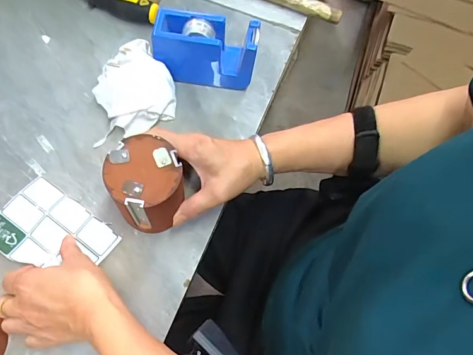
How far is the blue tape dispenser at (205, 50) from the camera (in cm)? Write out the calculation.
Opposite edges: (151, 42), (256, 56)
Actual size: about 13.8 cm
Apparent size = sqrt((256 - 151)^2 + (56 - 42)^2) = 106 px
Focal length: about 360 px
Depth = focal length * actual size / apparent size = 360 * 13.8 / 106 = 46.9 cm
